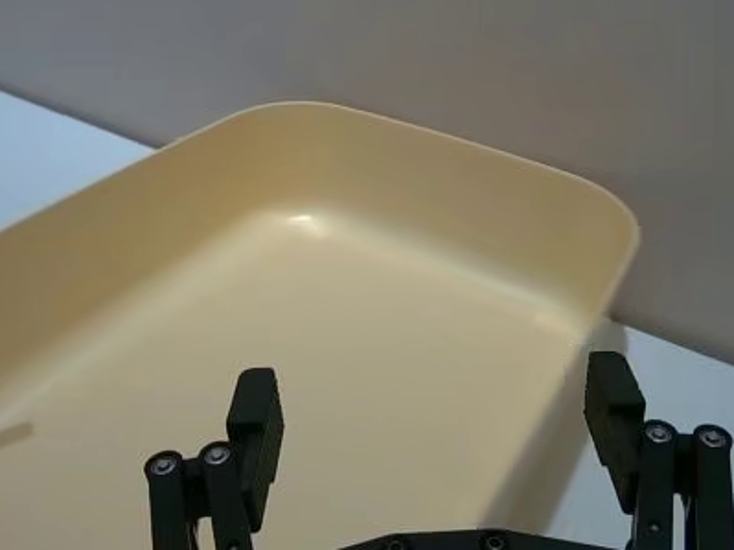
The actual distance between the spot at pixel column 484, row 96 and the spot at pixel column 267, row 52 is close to 15.0 cm.
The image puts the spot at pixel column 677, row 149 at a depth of 34.6 cm.
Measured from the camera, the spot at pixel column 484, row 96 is 38.9 cm away.
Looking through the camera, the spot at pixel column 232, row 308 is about 41.6 cm away.
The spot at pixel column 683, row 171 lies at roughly 35.1 cm from the camera.
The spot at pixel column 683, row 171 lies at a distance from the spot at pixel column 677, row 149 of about 1.2 cm.
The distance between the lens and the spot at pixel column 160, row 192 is 40.8 cm.
